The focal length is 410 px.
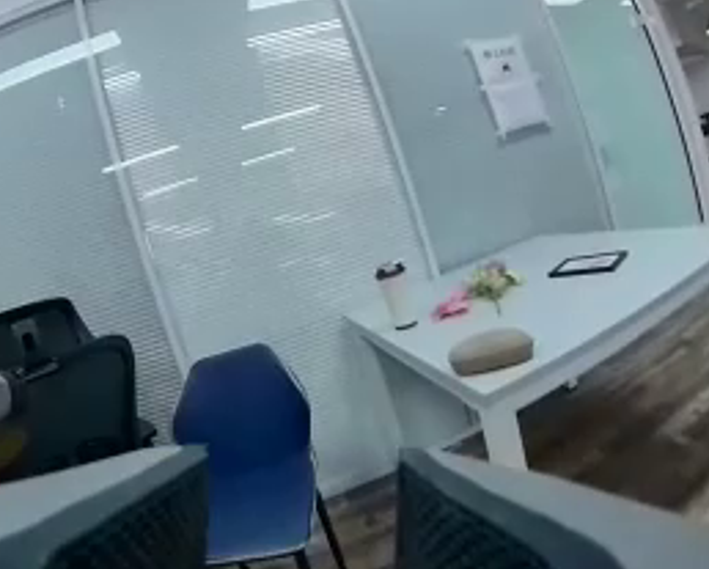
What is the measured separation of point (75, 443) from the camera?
1.01 metres

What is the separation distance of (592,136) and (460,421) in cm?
156.3

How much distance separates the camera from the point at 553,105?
6.271 ft

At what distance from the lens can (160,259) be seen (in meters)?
1.46

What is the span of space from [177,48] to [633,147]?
7.870 feet

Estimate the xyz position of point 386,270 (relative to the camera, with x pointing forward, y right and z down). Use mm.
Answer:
(1176, 90, -38)

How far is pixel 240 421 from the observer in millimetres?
1232

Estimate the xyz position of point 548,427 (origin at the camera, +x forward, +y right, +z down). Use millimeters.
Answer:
(1726, 843, 620)

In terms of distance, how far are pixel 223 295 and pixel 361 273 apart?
55.4 centimetres

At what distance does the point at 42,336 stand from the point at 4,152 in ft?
3.05

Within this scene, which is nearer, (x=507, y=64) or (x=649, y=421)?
(x=649, y=421)

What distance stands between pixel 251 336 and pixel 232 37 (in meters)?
1.23

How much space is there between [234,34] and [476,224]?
51.90 inches

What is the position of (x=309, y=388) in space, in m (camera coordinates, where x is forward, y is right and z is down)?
(1.658, -0.177, 0.424)

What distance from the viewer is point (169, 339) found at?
4.871 feet

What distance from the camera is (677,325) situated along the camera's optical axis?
2.09 metres

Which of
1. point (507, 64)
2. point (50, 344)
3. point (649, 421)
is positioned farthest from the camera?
point (507, 64)

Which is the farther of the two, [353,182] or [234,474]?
[353,182]

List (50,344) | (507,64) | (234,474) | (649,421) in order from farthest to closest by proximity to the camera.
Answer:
(507,64), (649,421), (234,474), (50,344)

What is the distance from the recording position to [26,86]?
1.25m

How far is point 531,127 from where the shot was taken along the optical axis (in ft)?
6.17

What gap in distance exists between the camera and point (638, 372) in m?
1.84

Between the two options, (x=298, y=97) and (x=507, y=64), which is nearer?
(x=298, y=97)
